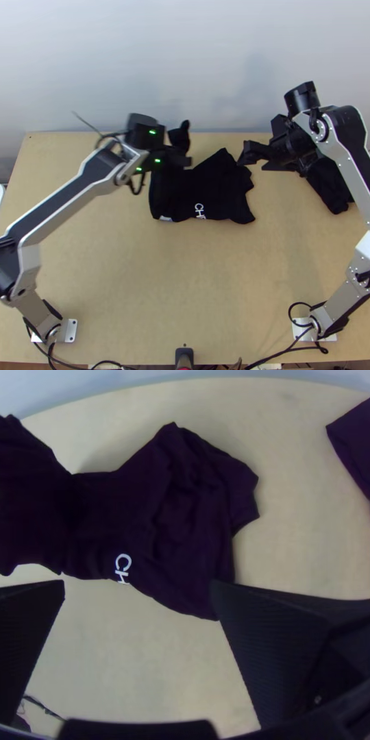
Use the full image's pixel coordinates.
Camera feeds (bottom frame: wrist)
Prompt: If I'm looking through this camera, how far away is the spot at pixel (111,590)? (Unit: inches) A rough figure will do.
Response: 15 in

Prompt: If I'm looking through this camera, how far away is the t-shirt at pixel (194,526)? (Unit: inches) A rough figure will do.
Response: 13 in

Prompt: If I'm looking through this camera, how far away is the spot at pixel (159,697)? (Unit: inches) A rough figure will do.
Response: 14 in

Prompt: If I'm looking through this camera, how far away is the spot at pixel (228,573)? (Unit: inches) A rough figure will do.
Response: 13 in

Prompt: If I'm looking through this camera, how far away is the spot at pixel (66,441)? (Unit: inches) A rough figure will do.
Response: 16 in

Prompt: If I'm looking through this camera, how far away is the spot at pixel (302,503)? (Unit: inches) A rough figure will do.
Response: 12 in

